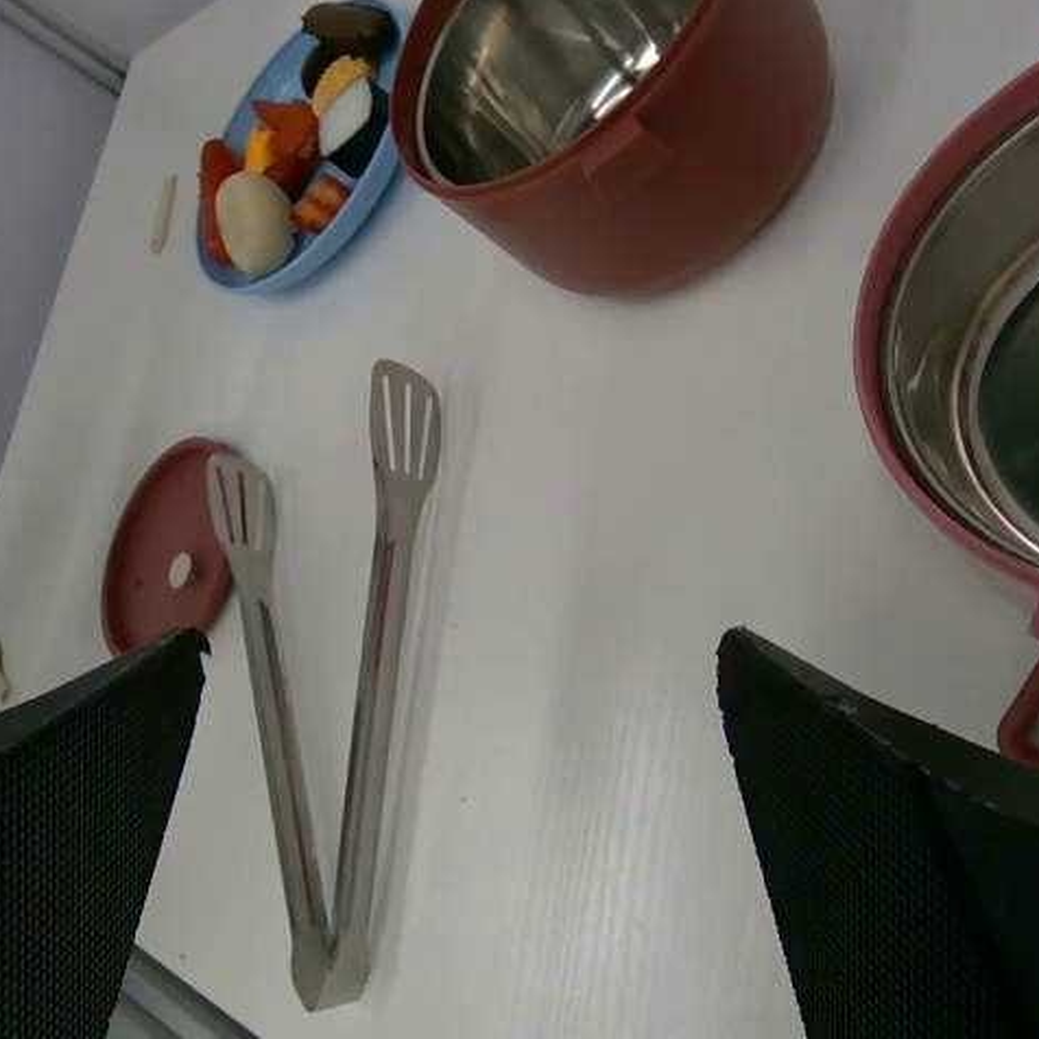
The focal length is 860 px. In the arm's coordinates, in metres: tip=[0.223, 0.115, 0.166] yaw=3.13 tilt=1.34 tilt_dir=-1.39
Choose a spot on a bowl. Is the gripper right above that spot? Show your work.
Bowl: at (531, 66)
Going straight down, the gripper lands at: (786, 742)
Gap right in the picture: about -0.050 m
Gap up in the picture: about 0.278 m
Picture right, in the arm's axes = (cos(yaw), sin(yaw)) = (cos(3.13), sin(3.13)) = (-1.000, 0.012)
Picture up, in the arm's axes = (-sin(yaw), cos(yaw)) = (-0.012, -1.000)
Move = gap right * picture right + gap up * picture up = -0.050 * (-1.000, 0.012) + 0.278 * (-0.012, -1.000) = (0.047, -0.279) m
Target = tip + move = (0.223, 0.115) + (0.047, -0.279) = (0.270, -0.164) m
Length of the move = sqrt(0.047^2 + (-0.279)^2) = 0.283 m
Lined up (within 0.02 m)? 0.283 >= 0.02, so no
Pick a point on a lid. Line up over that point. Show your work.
Lid: at (166, 581)
Going straight down, the gripper lands at: (786, 742)
Gap right in the picture: about -0.363 m
Gap up in the picture: about 0.129 m
Picture right, in the arm's axes = (cos(yaw), sin(yaw)) = (cos(3.13), sin(3.13)) = (-1.000, 0.012)
Picture up, in the arm's axes = (-sin(yaw), cos(yaw)) = (-0.012, -1.000)
Move = gap right * picture right + gap up * picture up = -0.363 * (-1.000, 0.012) + 0.129 * (-0.012, -1.000) = (0.361, -0.133) m
Target = tip + move = (0.223, 0.115) + (0.361, -0.133) = (0.584, -0.018) m
Length of the move = sqrt(0.361^2 + (-0.133)^2) = 0.385 m
Already lined up (within 0.02 m)? 0.385 >= 0.02, so no
